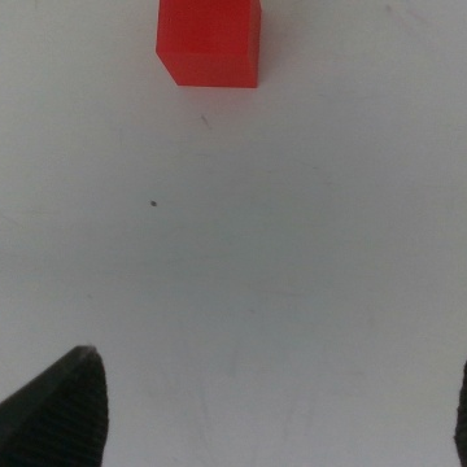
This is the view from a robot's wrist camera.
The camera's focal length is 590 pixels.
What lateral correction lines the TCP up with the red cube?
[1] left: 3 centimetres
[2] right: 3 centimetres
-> 1
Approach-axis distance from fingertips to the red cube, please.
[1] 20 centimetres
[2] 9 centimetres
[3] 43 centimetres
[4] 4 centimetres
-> 1
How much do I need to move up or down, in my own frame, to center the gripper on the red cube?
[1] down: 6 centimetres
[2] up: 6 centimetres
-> 2
